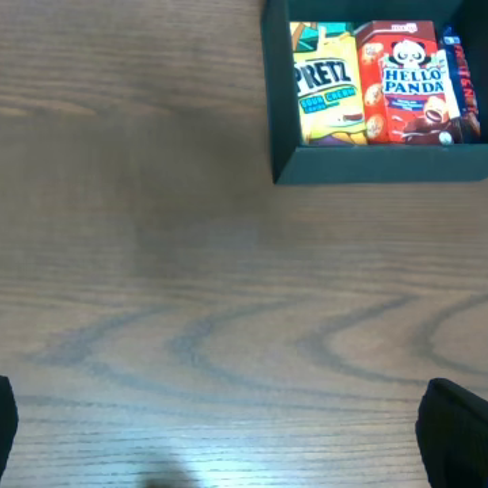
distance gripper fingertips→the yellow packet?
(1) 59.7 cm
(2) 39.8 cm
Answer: 2
